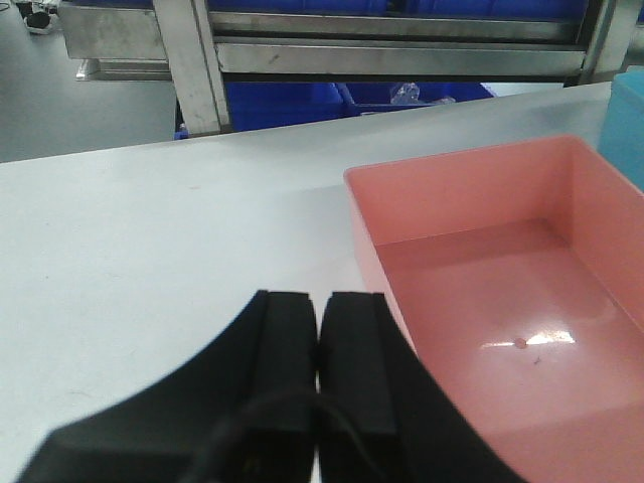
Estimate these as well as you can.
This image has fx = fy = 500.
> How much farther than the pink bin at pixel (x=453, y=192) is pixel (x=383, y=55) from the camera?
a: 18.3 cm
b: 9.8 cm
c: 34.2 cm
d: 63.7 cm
a: 18.3 cm
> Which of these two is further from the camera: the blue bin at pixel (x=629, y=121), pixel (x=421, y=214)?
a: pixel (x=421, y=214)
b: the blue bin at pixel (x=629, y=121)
b: the blue bin at pixel (x=629, y=121)
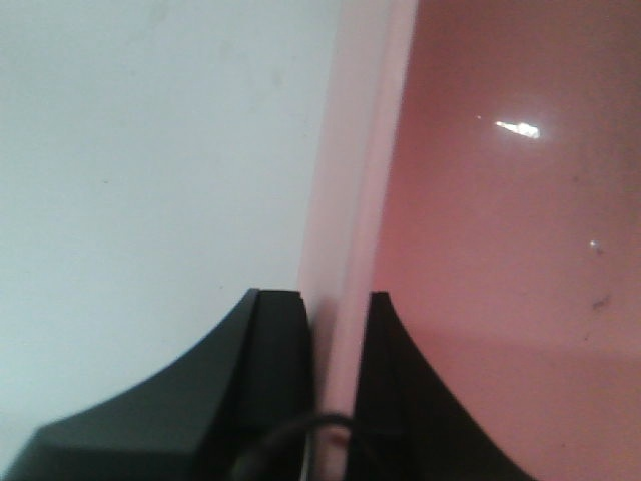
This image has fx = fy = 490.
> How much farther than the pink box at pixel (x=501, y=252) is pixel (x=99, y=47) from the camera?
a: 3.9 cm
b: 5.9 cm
b: 5.9 cm
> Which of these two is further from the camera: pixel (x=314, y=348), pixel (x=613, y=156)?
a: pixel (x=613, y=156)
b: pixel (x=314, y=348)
a: pixel (x=613, y=156)
